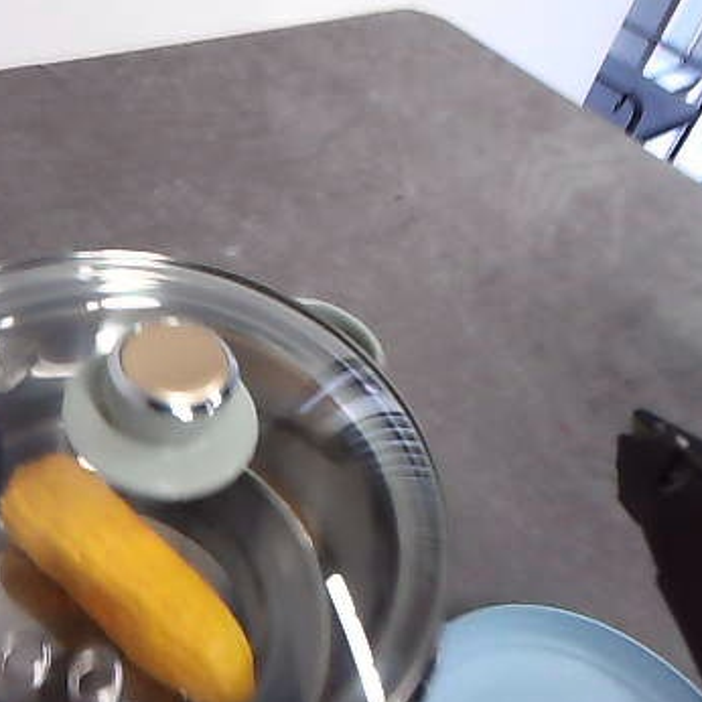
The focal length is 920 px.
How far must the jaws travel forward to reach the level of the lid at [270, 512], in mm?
271 mm
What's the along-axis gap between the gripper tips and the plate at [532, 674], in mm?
259 mm
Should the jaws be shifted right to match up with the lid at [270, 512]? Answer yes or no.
no
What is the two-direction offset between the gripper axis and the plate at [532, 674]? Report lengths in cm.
right 11.3 cm and down 29.9 cm
